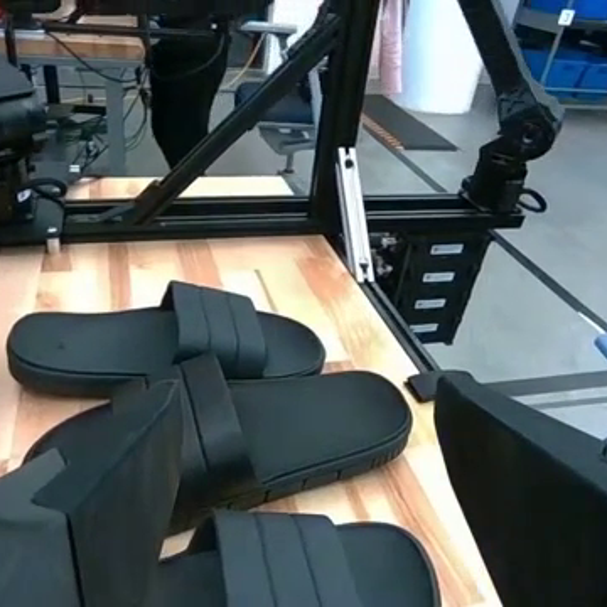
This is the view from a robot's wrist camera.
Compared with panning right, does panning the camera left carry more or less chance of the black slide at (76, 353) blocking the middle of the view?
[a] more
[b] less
a
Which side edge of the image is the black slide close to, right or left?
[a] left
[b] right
a
